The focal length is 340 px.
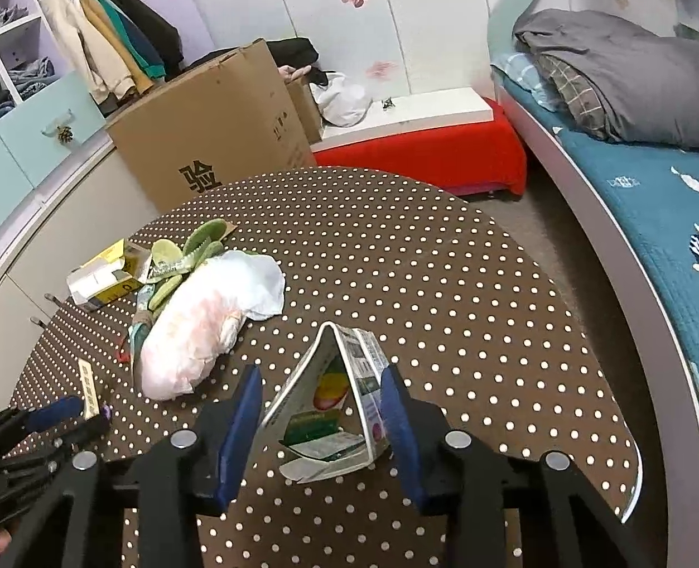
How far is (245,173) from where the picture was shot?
865 mm

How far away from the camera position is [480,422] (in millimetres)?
149

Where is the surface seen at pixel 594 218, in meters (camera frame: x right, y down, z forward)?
(0.604, -0.161, 0.676)

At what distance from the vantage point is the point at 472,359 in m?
0.172

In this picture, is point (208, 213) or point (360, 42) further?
point (360, 42)

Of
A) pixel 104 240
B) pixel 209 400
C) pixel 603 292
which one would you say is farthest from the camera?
pixel 603 292

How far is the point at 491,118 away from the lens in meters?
1.058

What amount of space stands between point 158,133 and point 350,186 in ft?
2.415

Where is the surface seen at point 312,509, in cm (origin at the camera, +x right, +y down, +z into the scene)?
(-1.6, 10.9, 13.9)

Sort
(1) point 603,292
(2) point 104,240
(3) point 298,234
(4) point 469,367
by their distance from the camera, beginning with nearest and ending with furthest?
(4) point 469,367
(3) point 298,234
(2) point 104,240
(1) point 603,292

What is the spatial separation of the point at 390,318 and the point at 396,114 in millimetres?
1184

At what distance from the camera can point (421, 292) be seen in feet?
0.696

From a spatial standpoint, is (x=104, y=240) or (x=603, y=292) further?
(x=603, y=292)

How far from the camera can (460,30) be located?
1062 millimetres

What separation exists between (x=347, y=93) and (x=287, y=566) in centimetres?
133.8

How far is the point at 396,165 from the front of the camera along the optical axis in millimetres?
1196

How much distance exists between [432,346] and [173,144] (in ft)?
2.905

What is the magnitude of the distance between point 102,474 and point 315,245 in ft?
0.752

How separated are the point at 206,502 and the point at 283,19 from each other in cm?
152.3

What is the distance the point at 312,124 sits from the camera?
3.763ft

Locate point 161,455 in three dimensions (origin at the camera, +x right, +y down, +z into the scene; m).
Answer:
(-0.043, 0.040, 0.065)

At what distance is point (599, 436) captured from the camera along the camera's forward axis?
122 mm

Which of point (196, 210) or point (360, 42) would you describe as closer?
point (196, 210)
